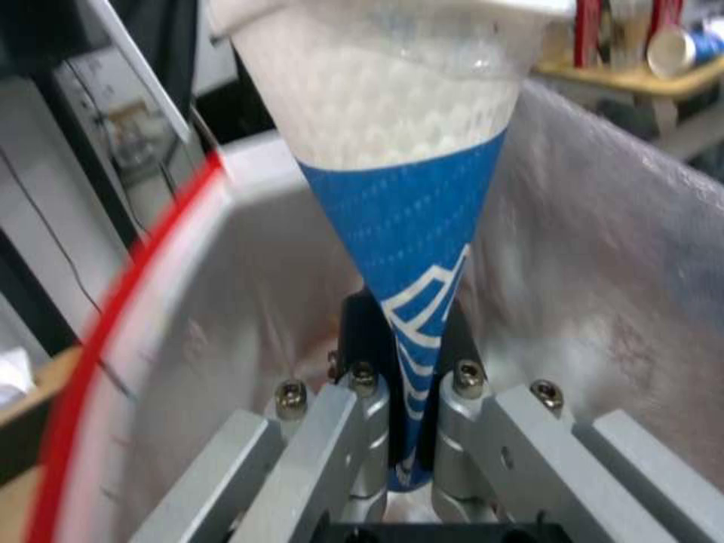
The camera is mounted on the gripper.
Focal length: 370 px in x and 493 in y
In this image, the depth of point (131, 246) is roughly 125.4 cm.
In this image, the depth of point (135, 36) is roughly 93.9 cm.
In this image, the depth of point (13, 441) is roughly 57.3 cm.
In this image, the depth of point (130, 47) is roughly 90.6 cm.
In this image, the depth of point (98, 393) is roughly 14.2 cm.
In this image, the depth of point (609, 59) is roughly 101.0 cm.
